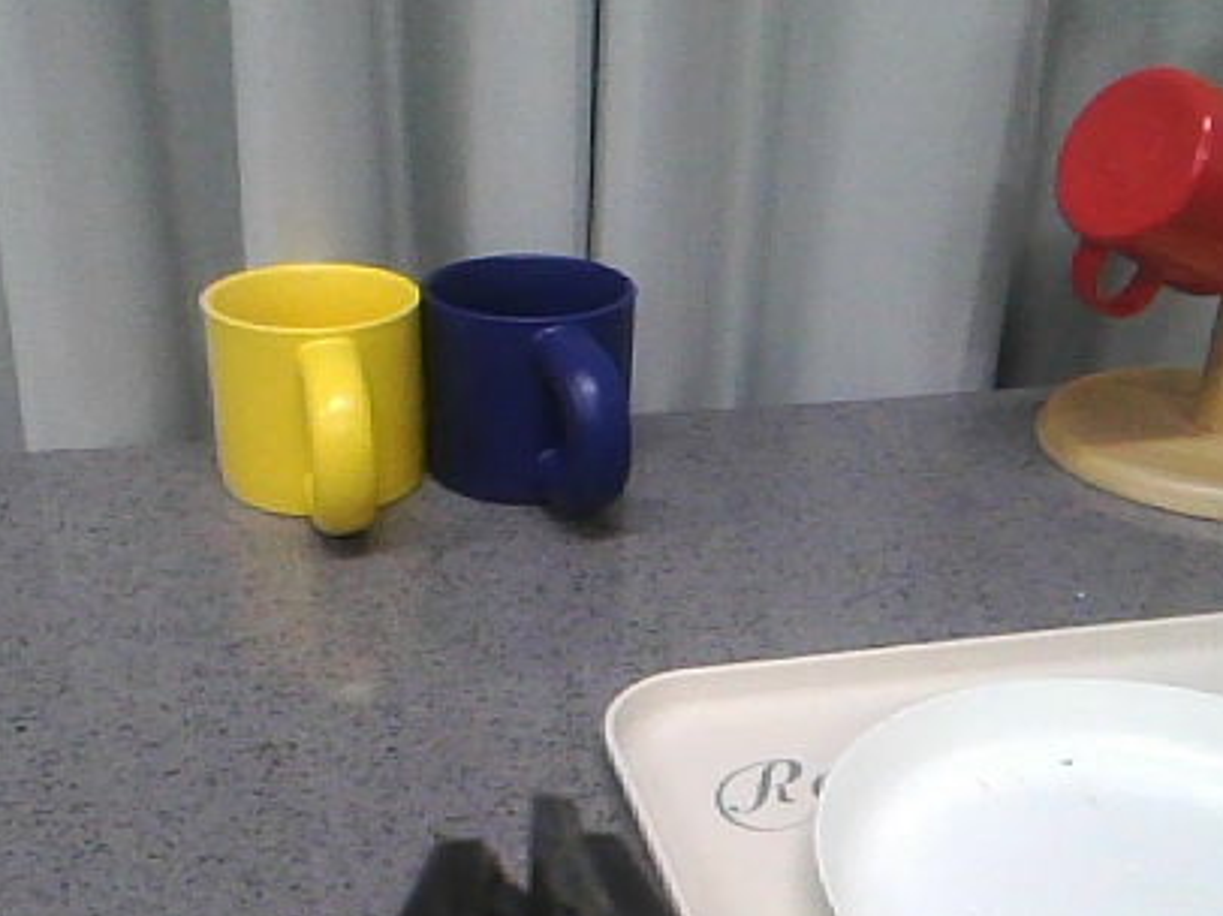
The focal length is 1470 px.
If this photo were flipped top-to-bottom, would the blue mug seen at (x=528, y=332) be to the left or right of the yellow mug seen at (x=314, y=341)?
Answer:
right
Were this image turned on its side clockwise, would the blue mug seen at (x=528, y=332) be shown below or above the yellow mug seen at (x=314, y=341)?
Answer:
below
